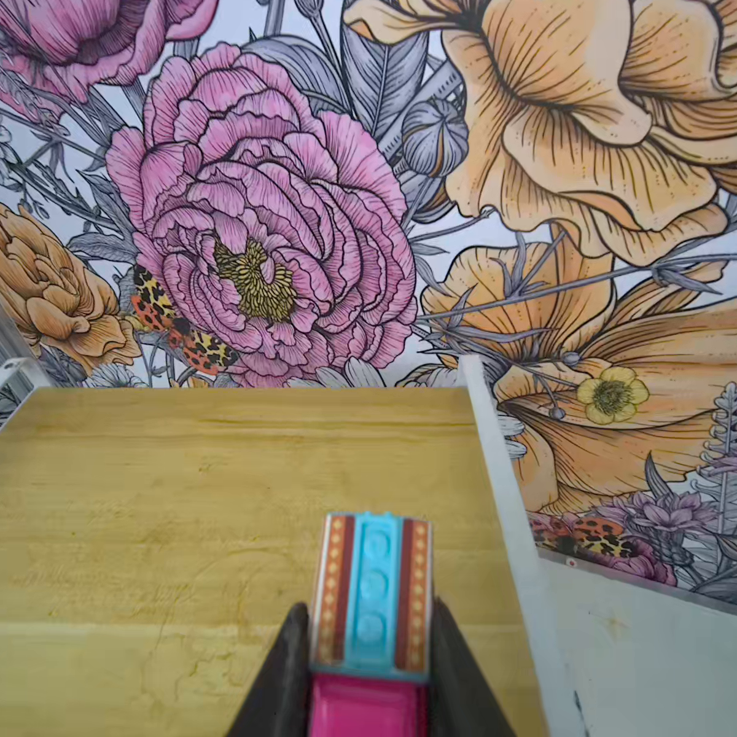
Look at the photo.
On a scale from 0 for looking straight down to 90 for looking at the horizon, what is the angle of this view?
51°

